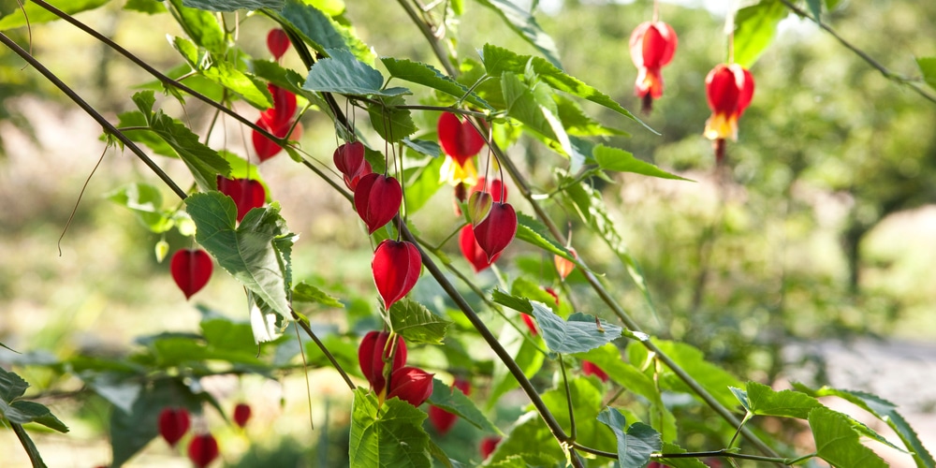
the flower bell at <726, 103> end-to-end length: 1.9 inches.
width of the flower bell at <726, 103>: 0.8 inches.
the flower bell at <726, 103> distance to camera: 22.3 inches.
